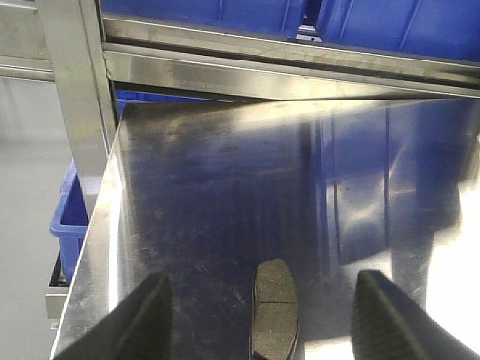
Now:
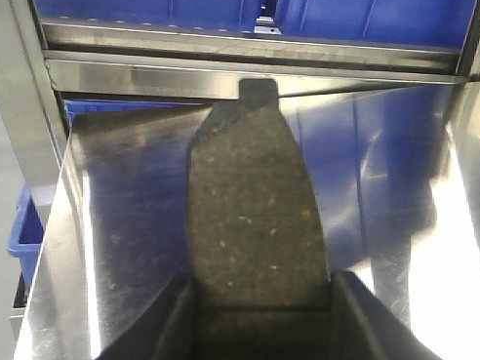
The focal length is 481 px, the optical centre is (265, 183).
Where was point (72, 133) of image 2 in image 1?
[122, 120]
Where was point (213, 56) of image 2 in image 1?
[256, 57]
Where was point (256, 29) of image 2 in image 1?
[297, 36]
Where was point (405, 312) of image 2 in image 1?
[424, 299]
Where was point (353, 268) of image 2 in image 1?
[375, 258]
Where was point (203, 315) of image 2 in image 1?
moved
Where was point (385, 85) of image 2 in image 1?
[420, 95]
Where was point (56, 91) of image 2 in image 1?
[110, 80]
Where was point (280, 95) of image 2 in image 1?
[316, 97]
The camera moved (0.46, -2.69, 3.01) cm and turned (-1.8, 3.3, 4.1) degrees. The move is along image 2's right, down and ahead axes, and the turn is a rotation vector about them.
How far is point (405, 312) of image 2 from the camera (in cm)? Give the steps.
In image 1: (424, 299)
Lens distortion: small
Without the rotation = (424, 299) rotated by (1.8, -3.3, -4.1) degrees = (400, 271)
Disparity in y = 271 - 312 = -41 px
Pixels from centre = 271 - 183 = 88 px
Depth = (focal length * move down - pixels from centre * move ahead) / disparity = (481 * (-2.69) - 88 * 3.01) / (-41) = (-1293.89 - 264.88) / (-41) = -1558.77 / (-41) = 38.0 cm
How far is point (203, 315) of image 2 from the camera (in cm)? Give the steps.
In image 1: it moved, so can't triangulate
Estimated depth: about 11.3 cm
